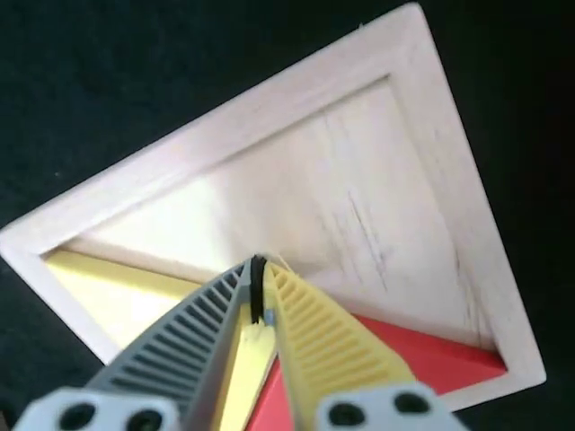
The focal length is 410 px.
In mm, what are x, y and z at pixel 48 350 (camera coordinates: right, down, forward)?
(-74, 45, 131)

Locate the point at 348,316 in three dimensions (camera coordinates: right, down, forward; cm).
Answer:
(1.7, 2.6, 9.9)

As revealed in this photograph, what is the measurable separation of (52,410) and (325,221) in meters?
0.07

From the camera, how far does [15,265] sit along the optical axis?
0.12 metres

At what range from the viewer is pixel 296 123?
9.6 centimetres

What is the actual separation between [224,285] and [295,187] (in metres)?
0.03

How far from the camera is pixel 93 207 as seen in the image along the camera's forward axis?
0.351 ft

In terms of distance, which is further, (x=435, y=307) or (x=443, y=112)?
(x=435, y=307)

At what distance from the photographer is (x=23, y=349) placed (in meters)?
0.13

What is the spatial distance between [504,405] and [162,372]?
122mm

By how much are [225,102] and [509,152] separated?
0.07m

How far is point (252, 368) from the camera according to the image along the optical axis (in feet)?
0.44

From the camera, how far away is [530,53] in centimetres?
9.0

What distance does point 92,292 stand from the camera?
0.398 ft

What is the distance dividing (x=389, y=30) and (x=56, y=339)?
129 mm

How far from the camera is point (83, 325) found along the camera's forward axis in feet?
0.42

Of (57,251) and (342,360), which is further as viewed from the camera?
(57,251)

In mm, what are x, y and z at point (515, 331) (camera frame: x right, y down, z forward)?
(71, 36, 123)

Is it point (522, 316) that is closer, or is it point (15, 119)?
point (15, 119)

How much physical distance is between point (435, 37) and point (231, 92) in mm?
47

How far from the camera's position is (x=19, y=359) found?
0.13 m
